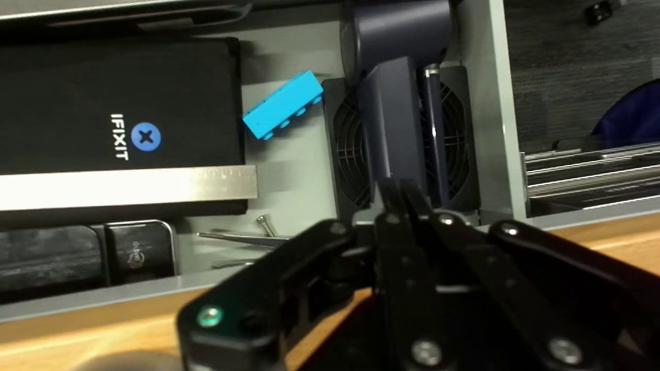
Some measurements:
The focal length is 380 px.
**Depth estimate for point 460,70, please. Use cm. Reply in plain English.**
Point 460,70 sits about 32.4 cm away.

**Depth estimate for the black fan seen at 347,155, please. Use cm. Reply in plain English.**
The black fan seen at 347,155 sits about 32.0 cm away.

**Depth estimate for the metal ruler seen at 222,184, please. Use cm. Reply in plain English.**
The metal ruler seen at 222,184 sits about 28.2 cm away.

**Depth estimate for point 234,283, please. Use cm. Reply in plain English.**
Point 234,283 sits about 9.5 cm away.

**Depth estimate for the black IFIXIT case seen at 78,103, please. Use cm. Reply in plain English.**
The black IFIXIT case seen at 78,103 sits about 27.5 cm away.

